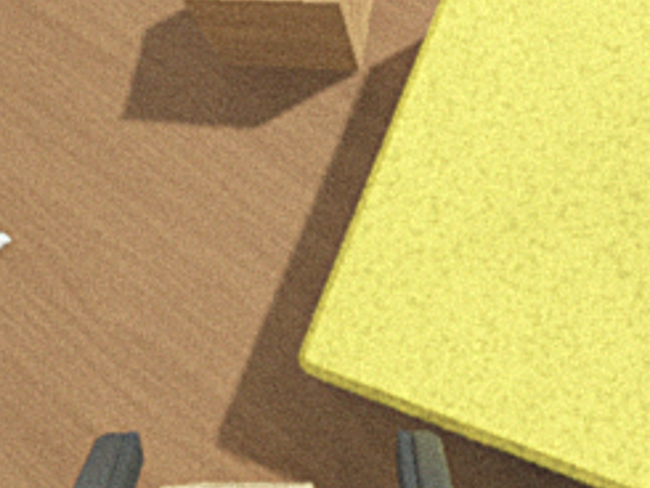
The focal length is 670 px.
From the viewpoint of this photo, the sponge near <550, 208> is 13 centimetres away.
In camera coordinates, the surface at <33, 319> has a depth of 17 centimetres.
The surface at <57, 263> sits 18 centimetres from the camera.
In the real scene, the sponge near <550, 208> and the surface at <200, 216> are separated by 9 centimetres, point to point.
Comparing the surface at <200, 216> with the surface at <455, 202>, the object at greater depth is the surface at <200, 216>.
